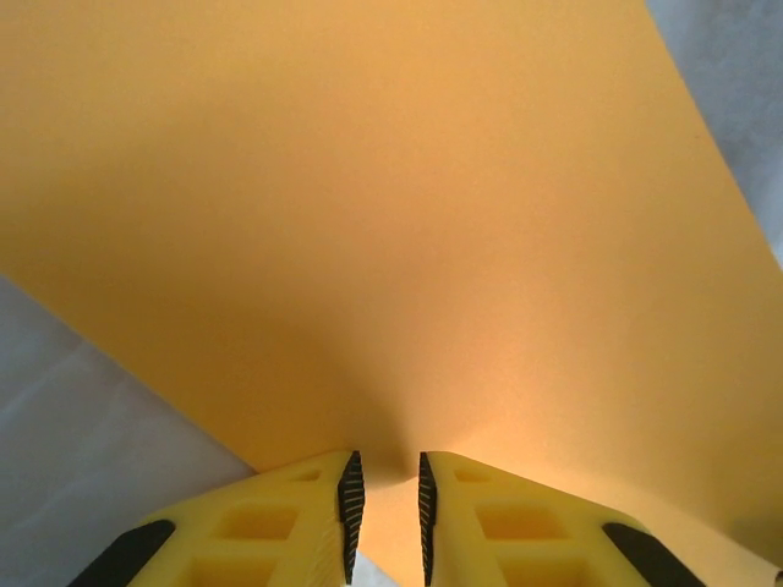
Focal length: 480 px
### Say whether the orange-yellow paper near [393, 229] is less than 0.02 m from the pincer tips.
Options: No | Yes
No

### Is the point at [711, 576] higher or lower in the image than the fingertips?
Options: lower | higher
lower

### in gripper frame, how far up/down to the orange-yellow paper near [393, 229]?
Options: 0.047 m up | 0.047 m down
0.047 m up

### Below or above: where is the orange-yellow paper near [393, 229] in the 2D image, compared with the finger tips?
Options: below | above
above

